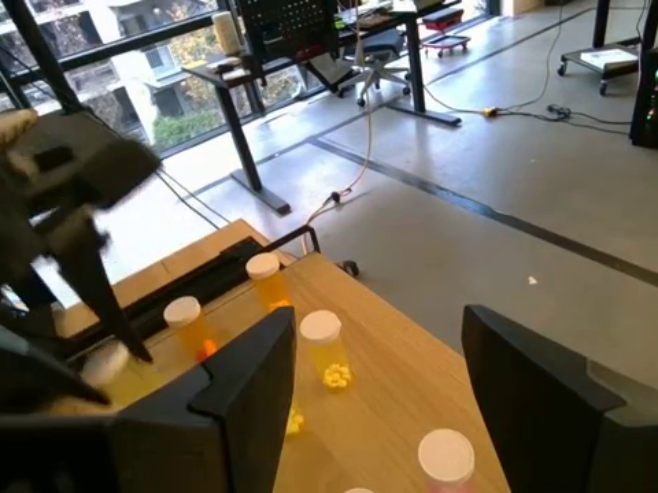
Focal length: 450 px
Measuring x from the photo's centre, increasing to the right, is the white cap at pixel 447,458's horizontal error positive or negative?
Positive
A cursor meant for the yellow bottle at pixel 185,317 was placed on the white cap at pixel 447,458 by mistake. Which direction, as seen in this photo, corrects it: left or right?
Left
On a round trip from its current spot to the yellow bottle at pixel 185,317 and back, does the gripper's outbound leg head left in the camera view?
Yes
